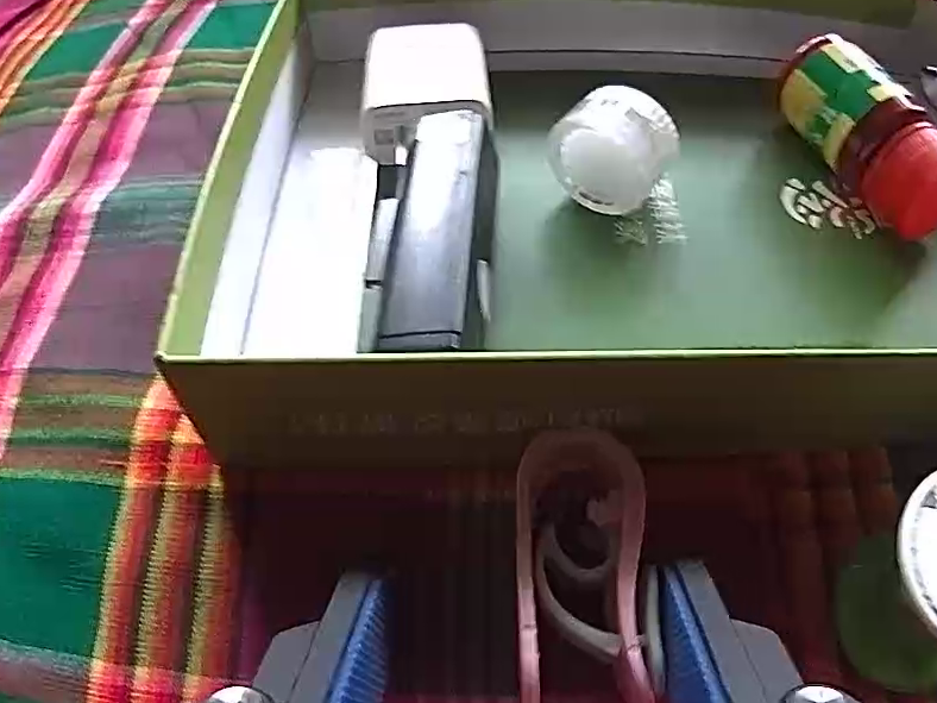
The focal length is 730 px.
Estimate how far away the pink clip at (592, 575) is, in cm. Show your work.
Real size ≈ 2.0 cm
Opposite edges: (516, 578), (638, 574)
Apparent size = √((638 − 516)² + (578 − 574)²) = 122 px
Depth = focal length × real size / apparent size = 730 × 2.0 / 122 = 12.0 cm
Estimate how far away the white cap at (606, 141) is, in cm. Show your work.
Real size ≈ 2.6 cm
Opposite edges: (573, 108), (653, 188)
Apparent size = √((653 − 573)² + (188 − 108)²) = 113 px
Depth = focal length × real size / apparent size = 730 × 2.6 / 113 = 16.8 cm
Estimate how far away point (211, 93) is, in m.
0.21
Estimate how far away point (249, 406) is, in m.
0.12
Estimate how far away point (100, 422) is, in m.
0.14
